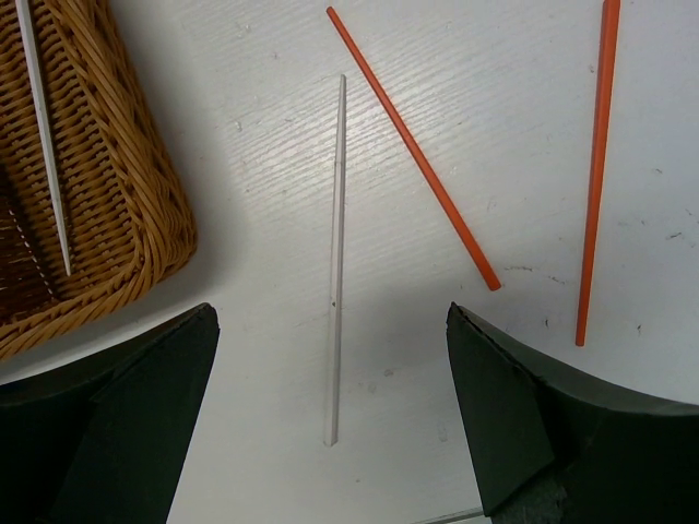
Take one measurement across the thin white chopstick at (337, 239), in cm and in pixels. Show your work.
Real size ≈ 23.2 cm
Endpoints: (330, 446), (343, 76)
Size in pixels = √((343 − 330)² + (446 − 76)²) = 370 px
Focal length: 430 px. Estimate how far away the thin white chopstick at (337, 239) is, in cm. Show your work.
Distance from the camera = focal length × real size ÷ size in pixels = 430 × 23.2 ÷ 370 = 27.0 cm
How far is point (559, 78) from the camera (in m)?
0.23
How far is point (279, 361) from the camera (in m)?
0.28
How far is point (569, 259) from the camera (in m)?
0.24
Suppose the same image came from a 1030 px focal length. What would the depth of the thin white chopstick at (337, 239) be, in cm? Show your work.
Distance from the camera = focal length × real size ÷ size in pixels = 1030 × 23.2 ÷ 370 = 64.6 cm
